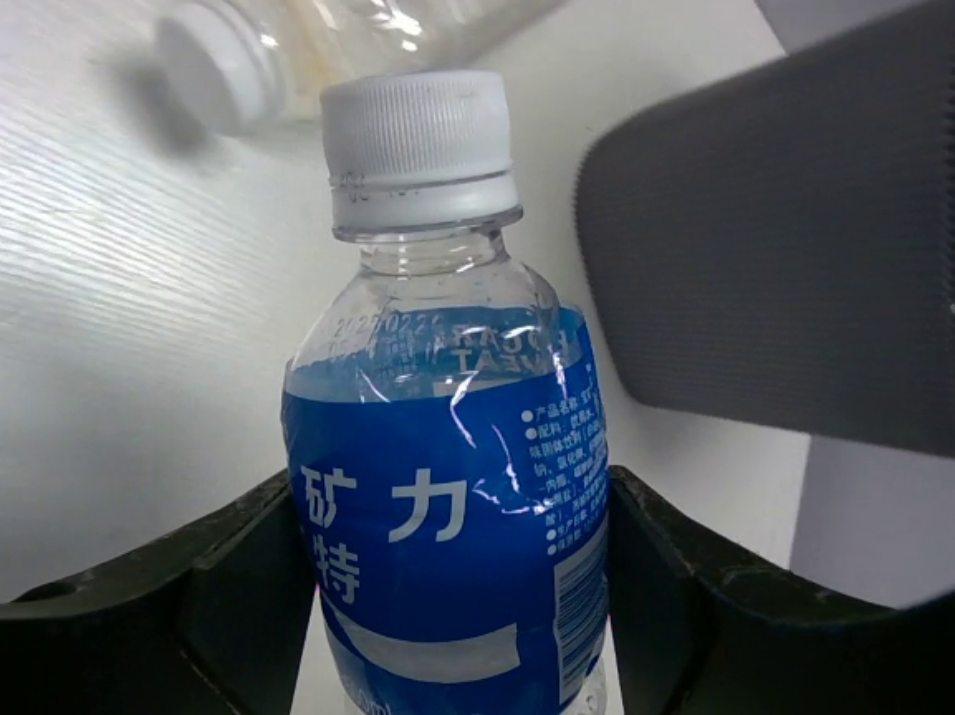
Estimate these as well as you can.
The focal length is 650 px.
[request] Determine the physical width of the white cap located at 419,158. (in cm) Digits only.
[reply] 3.0
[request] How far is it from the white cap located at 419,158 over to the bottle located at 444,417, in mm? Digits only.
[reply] 40
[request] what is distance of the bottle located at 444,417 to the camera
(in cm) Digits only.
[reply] 9.6
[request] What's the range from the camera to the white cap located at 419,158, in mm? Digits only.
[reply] 100
